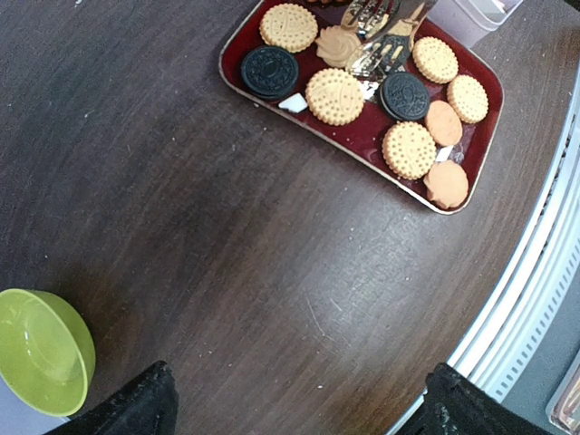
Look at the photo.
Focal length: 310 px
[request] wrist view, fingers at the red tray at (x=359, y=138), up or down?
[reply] Up
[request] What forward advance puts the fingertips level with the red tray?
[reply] Around 7.3 inches
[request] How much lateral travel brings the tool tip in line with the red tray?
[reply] Right: 1.8 inches
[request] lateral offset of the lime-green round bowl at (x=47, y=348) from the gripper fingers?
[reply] Left: 9.1 inches
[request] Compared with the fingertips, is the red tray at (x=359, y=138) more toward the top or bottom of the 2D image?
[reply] Top
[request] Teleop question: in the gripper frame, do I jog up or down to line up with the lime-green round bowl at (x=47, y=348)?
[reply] Down
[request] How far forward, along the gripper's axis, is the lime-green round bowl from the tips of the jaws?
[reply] Around 2.8 inches
